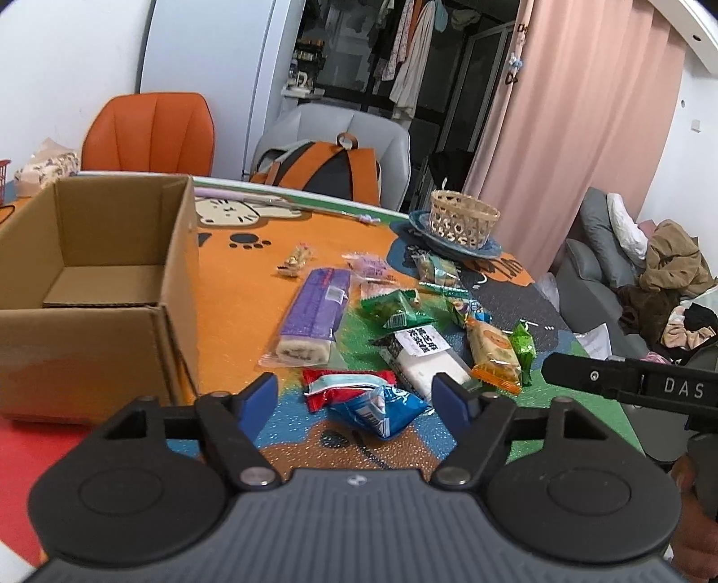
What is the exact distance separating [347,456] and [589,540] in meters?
0.177

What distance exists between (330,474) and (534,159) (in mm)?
1887

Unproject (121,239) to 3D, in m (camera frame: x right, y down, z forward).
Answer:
(-0.228, -0.058, 0.264)

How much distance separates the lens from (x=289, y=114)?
0.896 meters

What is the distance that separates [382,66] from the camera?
210.8 cm

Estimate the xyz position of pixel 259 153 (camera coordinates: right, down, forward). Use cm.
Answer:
(-27.9, -42.4, 87.9)

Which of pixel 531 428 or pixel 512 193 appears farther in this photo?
pixel 512 193

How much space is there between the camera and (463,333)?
33.3 centimetres

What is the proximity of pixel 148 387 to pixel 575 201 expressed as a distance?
7.159 feet

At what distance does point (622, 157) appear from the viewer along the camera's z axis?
151.2 cm

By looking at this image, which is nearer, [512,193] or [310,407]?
[310,407]

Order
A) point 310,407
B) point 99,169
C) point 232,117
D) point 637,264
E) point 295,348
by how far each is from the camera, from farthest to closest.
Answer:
point 637,264
point 232,117
point 99,169
point 295,348
point 310,407

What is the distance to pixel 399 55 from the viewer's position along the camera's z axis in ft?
6.404

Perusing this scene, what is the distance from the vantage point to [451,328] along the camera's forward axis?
1.104 feet

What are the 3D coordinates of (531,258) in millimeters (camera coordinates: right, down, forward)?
(1084, -252, 1848)

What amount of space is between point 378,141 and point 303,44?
2.449 metres

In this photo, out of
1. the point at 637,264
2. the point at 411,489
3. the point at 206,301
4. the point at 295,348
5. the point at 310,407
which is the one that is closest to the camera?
the point at 411,489

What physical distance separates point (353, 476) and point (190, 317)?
0.575ft

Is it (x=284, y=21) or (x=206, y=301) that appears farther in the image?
(x=284, y=21)

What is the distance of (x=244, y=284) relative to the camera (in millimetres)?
318

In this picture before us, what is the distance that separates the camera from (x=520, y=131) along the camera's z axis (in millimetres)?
1398

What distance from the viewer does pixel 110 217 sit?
9.73 inches

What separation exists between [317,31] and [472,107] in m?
1.657
